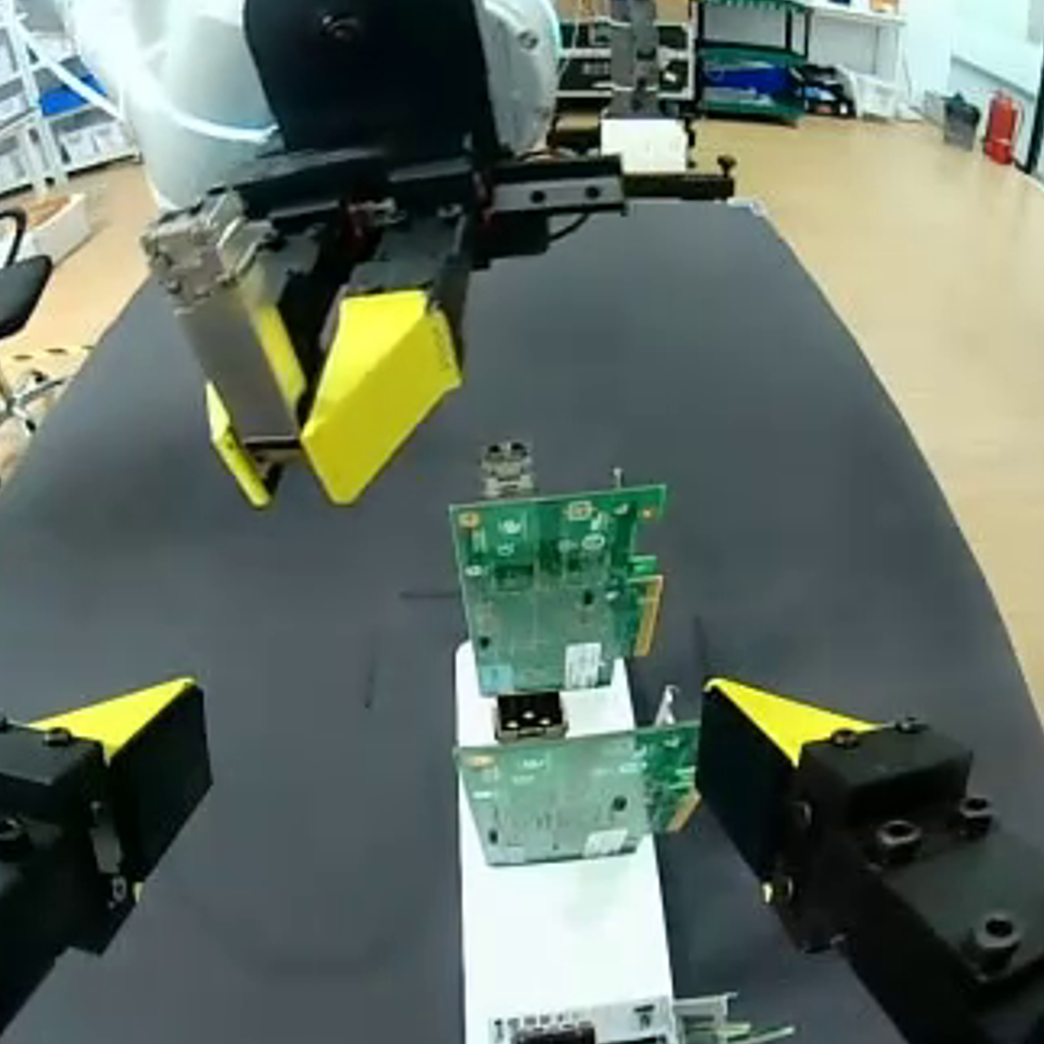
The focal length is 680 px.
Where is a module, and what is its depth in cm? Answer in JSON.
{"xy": [560, 589], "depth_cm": 22.5}
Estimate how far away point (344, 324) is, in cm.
13.3
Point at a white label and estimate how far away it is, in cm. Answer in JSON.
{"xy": [580, 660], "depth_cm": 25.6}
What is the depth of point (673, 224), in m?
0.643
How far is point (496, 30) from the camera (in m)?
0.220
